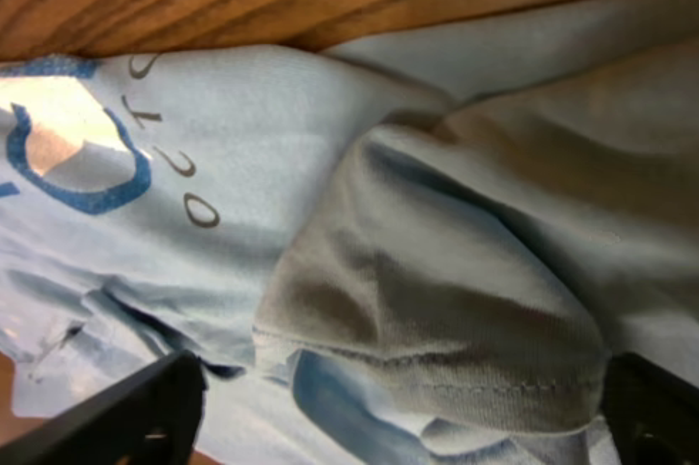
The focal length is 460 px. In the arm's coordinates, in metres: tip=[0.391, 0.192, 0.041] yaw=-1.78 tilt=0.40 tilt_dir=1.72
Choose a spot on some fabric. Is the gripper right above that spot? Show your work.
Fabric: pixel (588, 204)
Going straight down, the gripper lands at: (423, 334)
Error right in the image ≈ 0.028 m
Error up in the image ≈ 0.028 m
Image right, in the arm's axes = (cos(yaw), sin(yaw)) = (cos(-1.78), sin(-1.78)) = (-0.208, -0.978)
Image up, in the arm's axes = (-sin(yaw), cos(yaw)) = (0.978, -0.208)
Move = error right × image right + error up × image up = 0.028 × (-0.208, -0.978) + 0.028 × (0.978, -0.208) = (0.022, -0.033) m
New position = tip + move = (0.391, 0.192) + (0.022, -0.033) = (0.413, 0.159) m
Distance to move = √(0.022² + (-0.033)²) = 0.040 m
Lined up (within 0.02 m)? 0.040 ≥ 0.02, so no
